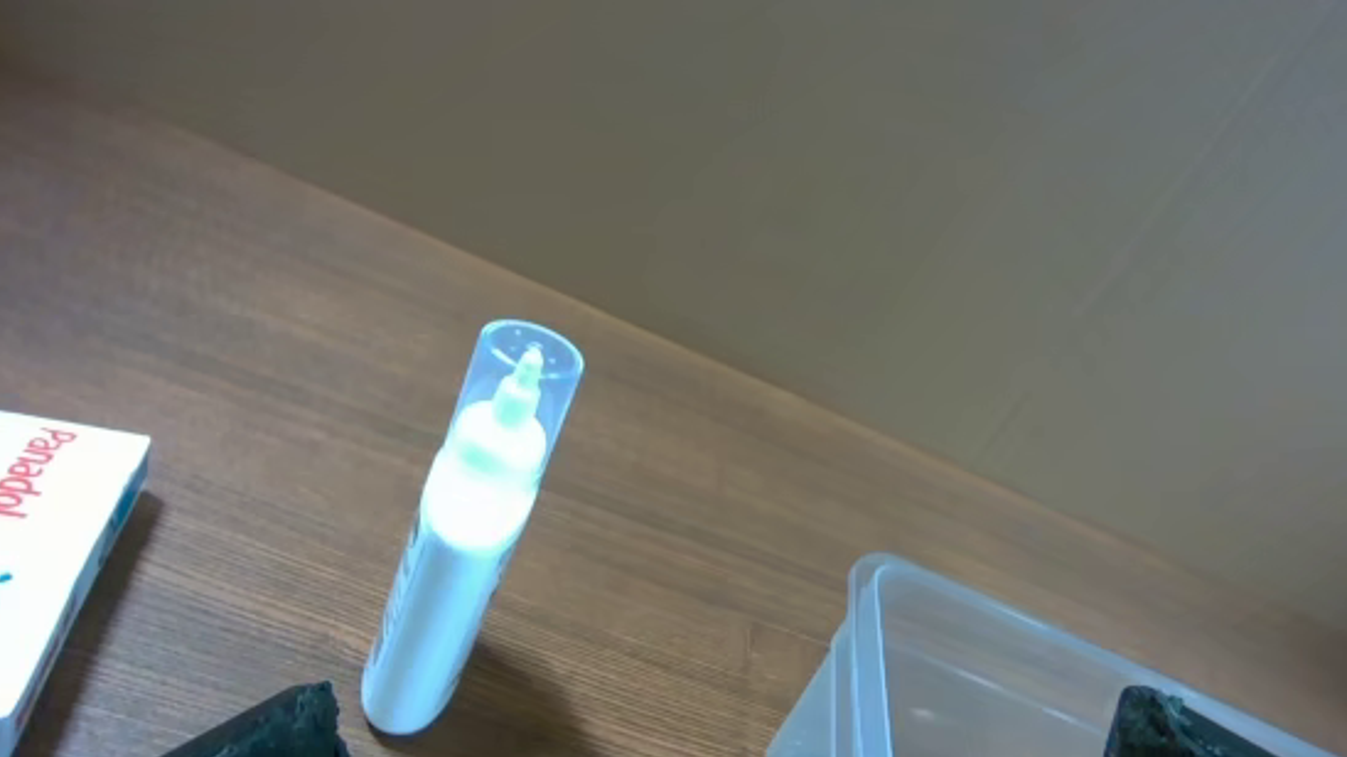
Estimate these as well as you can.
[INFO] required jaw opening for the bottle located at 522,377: 27 millimeters
